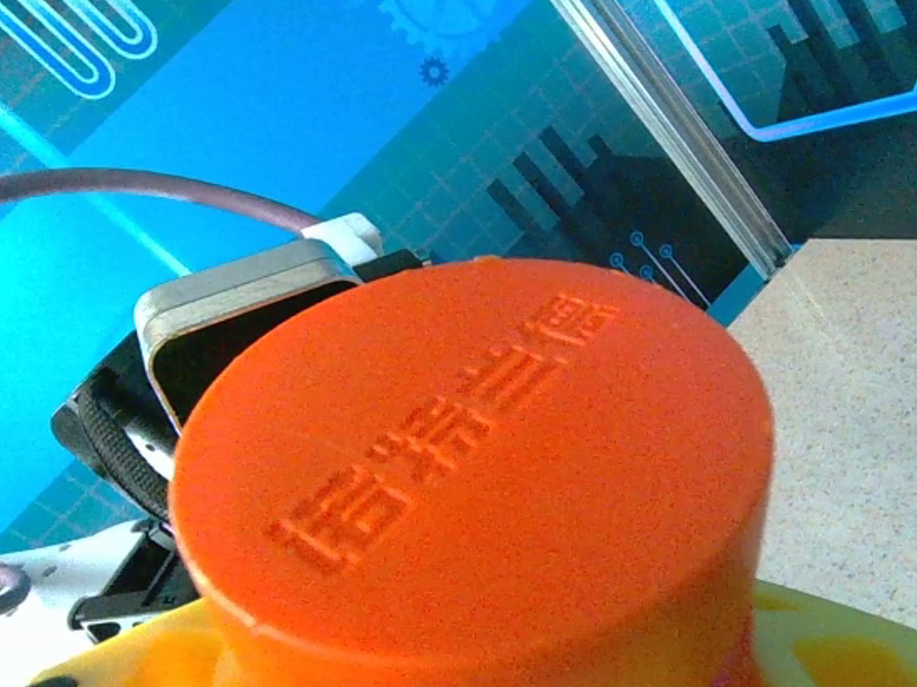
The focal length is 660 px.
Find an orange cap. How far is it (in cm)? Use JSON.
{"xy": [470, 493], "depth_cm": 5.3}
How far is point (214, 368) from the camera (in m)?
0.118
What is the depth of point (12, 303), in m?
0.602
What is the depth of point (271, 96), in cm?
64.5
